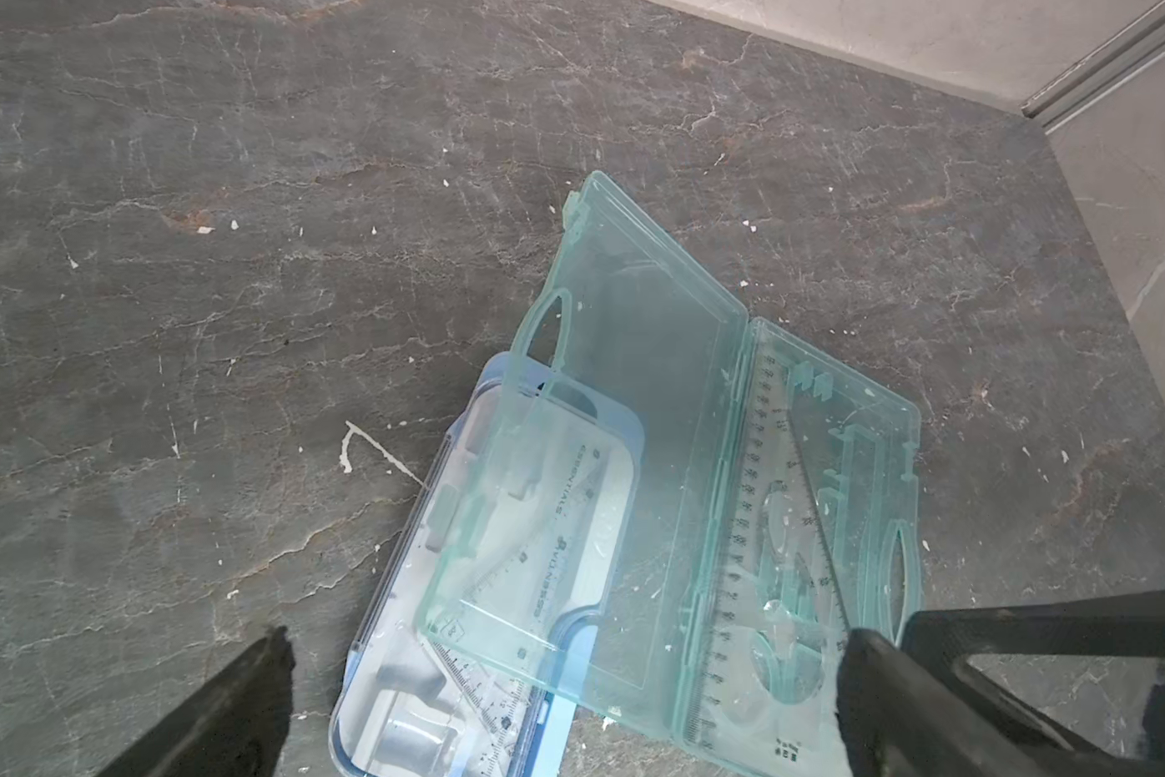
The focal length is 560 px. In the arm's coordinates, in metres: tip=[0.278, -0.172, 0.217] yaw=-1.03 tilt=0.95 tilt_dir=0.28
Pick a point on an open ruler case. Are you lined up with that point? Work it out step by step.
Open ruler case: at (808, 537)
Where the gripper would land if it went straight down: (431, 651)
Gap right in the picture ≈ 0.235 m
Gap up in the picture ≈ 0.059 m
Picture right, in the arm's axes = (cos(yaw), sin(yaw)) = (cos(-1.03), sin(-1.03)) = (0.515, -0.857)
Picture up, in the arm's axes = (-sin(yaw), cos(yaw)) = (0.857, 0.515)
Move = gap right · picture right + gap up · picture up = 0.235 · (0.515, -0.857) + 0.059 · (0.857, 0.515) = (0.172, -0.171) m
New position = tip + move = (0.278, -0.172) + (0.172, -0.171) = (0.450, -0.343) m
Distance to move = √(0.172² + (-0.171)²) = 0.243 m
Lined up (within 0.02 m)? 0.243 ≥ 0.02, so no
